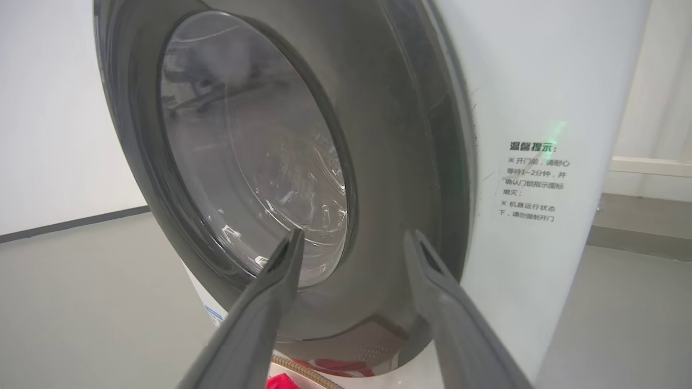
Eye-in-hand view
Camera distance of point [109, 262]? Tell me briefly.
From where the picture was taken, point [109, 262] is about 114.7 cm away.

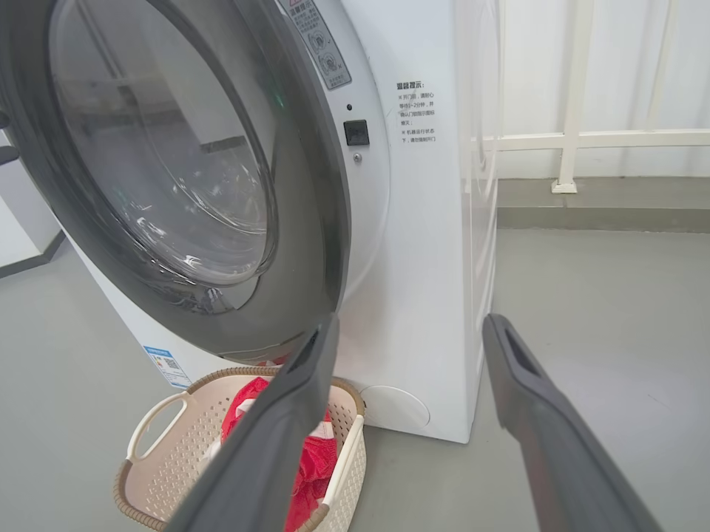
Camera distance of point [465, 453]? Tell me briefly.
From where the picture was taken, point [465, 453] is about 52.6 cm away.

